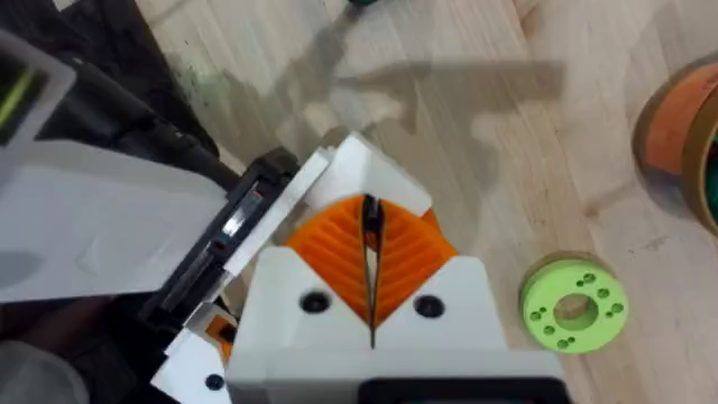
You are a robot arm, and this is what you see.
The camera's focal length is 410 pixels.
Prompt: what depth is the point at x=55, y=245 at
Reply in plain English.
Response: The point at x=55, y=245 sits 0.159 m from the camera.

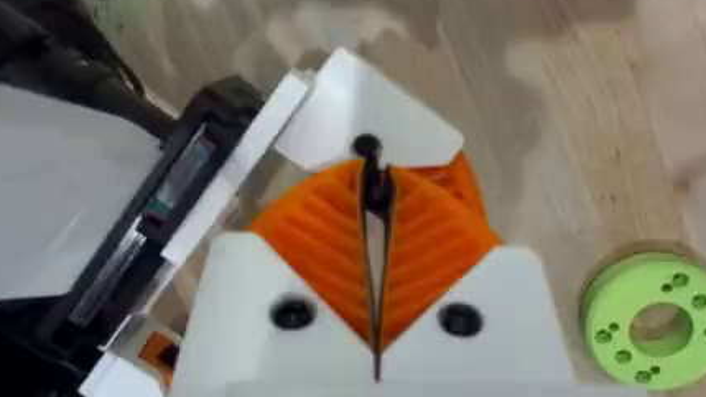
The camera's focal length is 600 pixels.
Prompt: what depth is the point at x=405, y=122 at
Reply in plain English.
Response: The point at x=405, y=122 sits 0.202 m from the camera.

